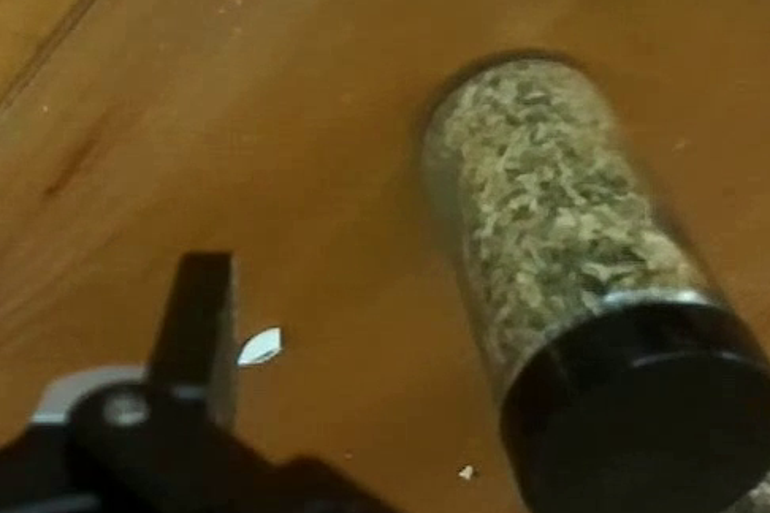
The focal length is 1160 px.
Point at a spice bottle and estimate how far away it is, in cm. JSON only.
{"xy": [642, 398], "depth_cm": 17.7}
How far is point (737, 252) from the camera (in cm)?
28.4
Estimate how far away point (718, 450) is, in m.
0.184
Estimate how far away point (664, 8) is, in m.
0.241
